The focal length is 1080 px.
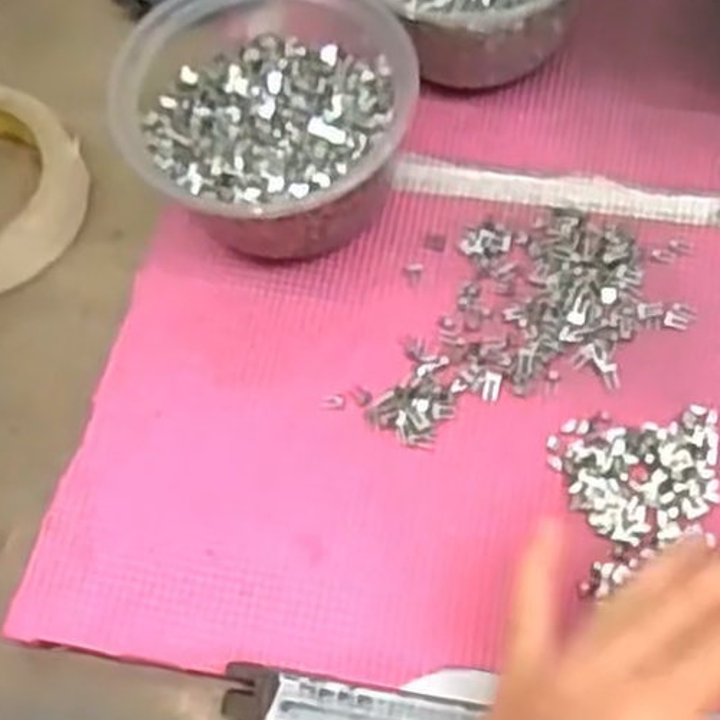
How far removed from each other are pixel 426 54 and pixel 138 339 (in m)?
0.168

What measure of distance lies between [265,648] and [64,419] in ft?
0.427

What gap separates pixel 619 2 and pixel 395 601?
305 millimetres

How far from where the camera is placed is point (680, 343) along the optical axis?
427mm

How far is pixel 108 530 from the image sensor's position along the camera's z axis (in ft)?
1.380

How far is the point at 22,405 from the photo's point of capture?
460 mm

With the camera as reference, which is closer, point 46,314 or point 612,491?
point 612,491

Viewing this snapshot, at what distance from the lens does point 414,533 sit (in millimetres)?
404

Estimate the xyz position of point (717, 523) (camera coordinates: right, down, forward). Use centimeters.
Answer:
(13.3, 6.0, 38.5)

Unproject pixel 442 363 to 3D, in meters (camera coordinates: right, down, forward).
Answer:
(0.033, 0.002, 0.437)

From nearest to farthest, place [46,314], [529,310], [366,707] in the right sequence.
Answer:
[366,707]
[529,310]
[46,314]

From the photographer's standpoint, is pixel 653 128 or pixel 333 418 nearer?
pixel 333 418

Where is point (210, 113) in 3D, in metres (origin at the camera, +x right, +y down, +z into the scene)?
(-0.058, -0.098, 0.477)

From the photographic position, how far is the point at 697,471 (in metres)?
0.397

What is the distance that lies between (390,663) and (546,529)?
7.7 cm

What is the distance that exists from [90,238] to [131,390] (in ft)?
0.292

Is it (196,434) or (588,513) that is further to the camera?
(196,434)

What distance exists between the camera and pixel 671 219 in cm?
45.7

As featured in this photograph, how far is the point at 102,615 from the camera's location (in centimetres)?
40.3

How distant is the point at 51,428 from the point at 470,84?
22.7 centimetres

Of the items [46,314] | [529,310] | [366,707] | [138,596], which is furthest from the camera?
[46,314]

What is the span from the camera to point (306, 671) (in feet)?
1.255

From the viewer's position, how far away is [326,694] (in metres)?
0.372
